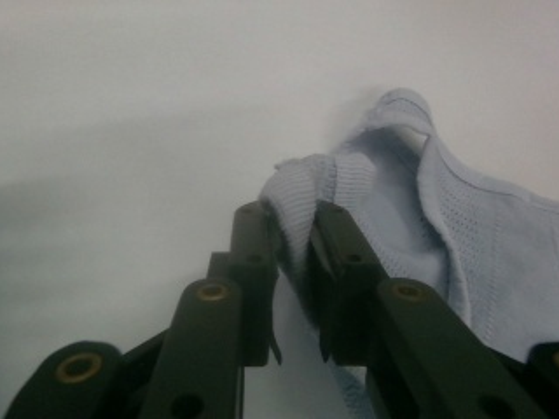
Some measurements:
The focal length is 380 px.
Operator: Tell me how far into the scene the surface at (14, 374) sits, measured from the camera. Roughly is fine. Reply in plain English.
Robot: In camera coordinates, the surface at (14, 374) has a depth of 0.13m.
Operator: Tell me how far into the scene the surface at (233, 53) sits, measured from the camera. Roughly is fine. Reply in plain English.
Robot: Relative to the camera, the surface at (233, 53) sits at a depth of 0.22m.
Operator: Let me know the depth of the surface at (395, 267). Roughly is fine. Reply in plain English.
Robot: From where the picture was taken, the surface at (395, 267) is about 0.20m away.
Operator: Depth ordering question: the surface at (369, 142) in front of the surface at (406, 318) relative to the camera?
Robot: no
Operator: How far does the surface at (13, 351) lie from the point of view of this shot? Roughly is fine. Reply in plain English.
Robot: Along the camera's viewing axis, the surface at (13, 351) is 0.14m out.
